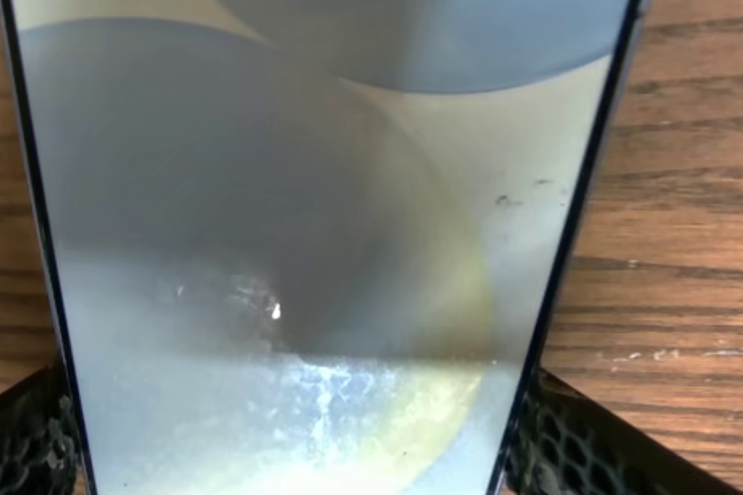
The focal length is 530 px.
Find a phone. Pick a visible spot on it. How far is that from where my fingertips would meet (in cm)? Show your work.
Where the fingertips would meet: at (295, 391), depth ≈ 9.5 cm
Phone: at (319, 83), depth ≈ 6.6 cm
Forward = object depth − fingertip depth = 6.6 − 9.5 = -2.9 cm
Right of the fingertips ≈ 0.3 cm
Down from the fingertips ≈ -4.9 cm
Distance = √(forward² + right² + down²) = √((-2.9)² + 0.3² + (-4.9)²) = 5.7 cm
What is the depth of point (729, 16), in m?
0.07
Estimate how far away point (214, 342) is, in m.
0.08
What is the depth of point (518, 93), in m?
0.07
